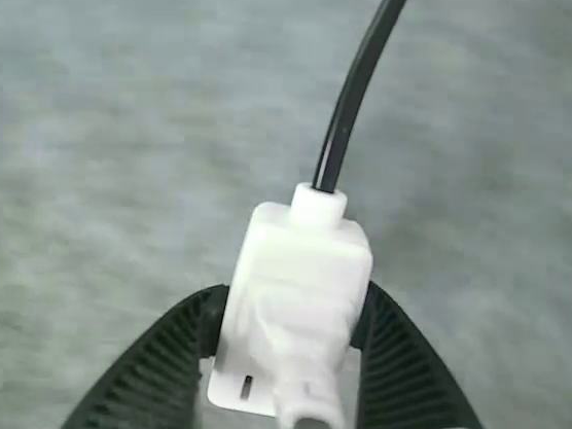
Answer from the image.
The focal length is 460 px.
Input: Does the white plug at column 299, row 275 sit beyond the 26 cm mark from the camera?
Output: no
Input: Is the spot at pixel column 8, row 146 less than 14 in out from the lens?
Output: yes
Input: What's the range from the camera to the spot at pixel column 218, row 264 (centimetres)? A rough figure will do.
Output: about 16 cm
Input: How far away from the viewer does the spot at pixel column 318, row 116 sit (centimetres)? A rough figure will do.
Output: about 15 cm
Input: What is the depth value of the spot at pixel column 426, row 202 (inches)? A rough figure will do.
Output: about 6 in
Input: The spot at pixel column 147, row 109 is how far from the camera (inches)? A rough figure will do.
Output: about 6 in
